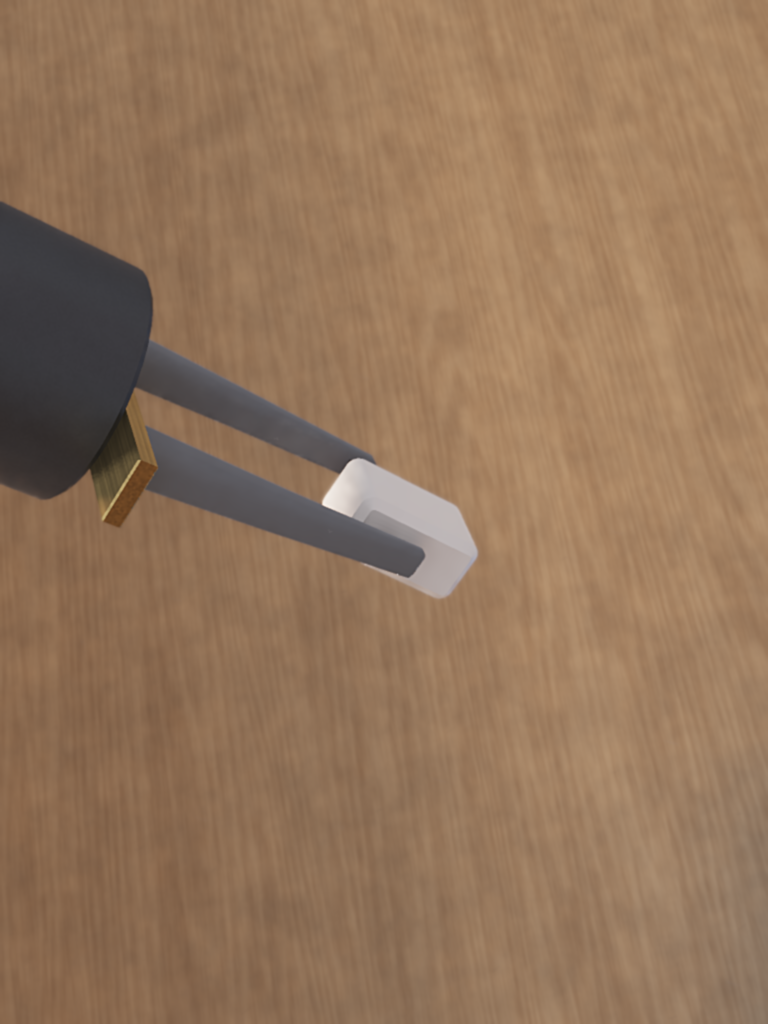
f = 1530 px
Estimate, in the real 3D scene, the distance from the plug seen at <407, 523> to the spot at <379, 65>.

Roughly 1.84m.

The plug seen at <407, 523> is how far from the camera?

Maybe 0.48m.

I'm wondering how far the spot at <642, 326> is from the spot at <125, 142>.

Estimated: 0.77m.

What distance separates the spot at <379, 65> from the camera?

Roughly 2.20m from the viewpoint.

